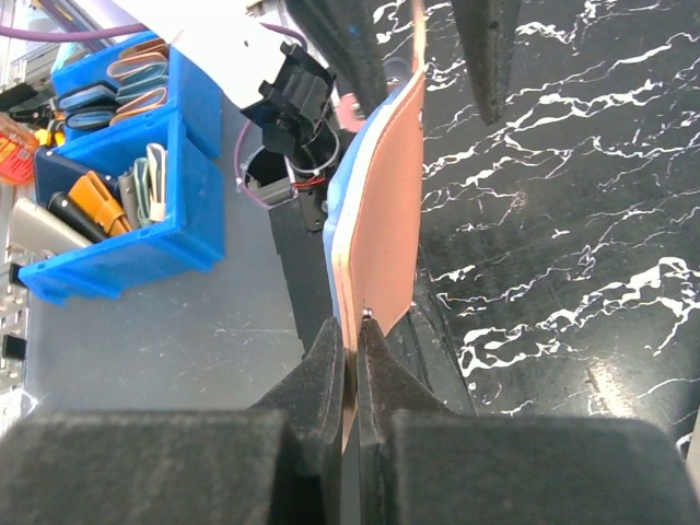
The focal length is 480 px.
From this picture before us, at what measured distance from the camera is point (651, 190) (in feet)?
1.446

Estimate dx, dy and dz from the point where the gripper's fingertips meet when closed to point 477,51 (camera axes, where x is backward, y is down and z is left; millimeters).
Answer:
(-32, -101, -48)

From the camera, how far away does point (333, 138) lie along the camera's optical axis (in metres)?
0.544

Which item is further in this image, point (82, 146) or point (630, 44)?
point (82, 146)

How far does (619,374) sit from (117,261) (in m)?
0.517

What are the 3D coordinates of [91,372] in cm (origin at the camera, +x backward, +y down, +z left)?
(-58.3, 13.5, 31.8)

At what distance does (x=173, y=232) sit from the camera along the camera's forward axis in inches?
19.49

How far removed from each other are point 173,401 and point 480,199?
1.319ft

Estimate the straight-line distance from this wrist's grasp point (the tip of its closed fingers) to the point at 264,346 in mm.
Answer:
385

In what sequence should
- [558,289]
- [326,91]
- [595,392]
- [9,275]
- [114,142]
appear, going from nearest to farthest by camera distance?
[595,392]
[558,289]
[326,91]
[114,142]
[9,275]

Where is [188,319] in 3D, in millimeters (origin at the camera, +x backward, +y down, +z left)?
(-563, 68, 191)

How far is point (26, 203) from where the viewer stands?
522mm

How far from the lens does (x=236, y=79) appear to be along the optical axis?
0.436 m

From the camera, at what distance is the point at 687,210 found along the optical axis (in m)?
0.424

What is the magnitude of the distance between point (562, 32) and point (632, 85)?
107 mm

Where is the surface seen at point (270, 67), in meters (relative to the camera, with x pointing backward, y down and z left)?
(-0.440, -0.180, 0.073)

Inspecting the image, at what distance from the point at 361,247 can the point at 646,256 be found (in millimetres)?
405

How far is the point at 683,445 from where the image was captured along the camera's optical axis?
363 mm

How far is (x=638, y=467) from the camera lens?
3.1cm

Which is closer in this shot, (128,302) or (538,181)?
(538,181)

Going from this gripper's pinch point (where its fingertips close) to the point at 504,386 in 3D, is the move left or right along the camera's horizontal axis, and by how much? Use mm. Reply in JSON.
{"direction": "right", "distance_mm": 138}

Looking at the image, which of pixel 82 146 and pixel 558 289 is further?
pixel 82 146

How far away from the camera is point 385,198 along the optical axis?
14.1 centimetres

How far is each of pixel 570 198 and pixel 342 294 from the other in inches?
16.67

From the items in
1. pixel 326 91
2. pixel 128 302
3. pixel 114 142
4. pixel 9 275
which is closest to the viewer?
pixel 326 91

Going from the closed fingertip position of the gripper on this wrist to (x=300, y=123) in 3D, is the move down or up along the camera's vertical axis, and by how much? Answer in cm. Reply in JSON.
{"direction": "up", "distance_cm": 15.8}
